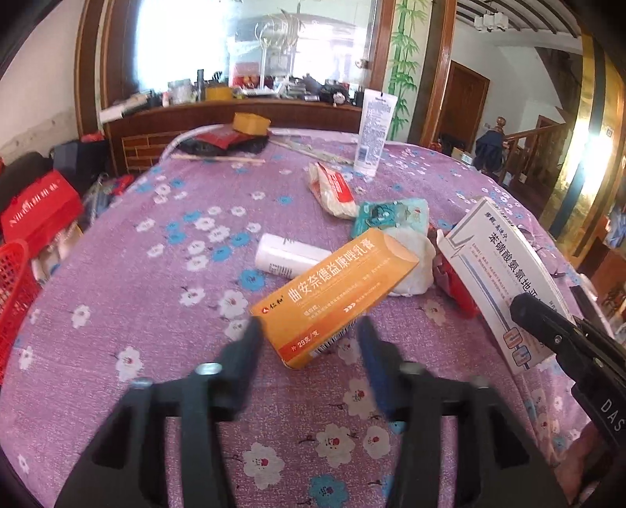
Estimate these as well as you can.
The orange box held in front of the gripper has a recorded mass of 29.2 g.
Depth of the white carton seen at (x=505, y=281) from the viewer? 112mm
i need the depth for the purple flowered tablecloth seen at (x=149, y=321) 150mm
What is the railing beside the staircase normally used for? It is normally used to provide support and prevent falls on the stairs.
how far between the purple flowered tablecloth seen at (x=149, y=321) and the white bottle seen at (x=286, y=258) 119mm
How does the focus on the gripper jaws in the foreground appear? Blurred and out of focus.
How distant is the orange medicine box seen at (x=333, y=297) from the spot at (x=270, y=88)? 980mm
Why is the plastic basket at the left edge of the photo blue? The plastic basket at the left edge is not blue; it is red.
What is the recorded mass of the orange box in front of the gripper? The recorded mass of the orange box is 29.2 g.
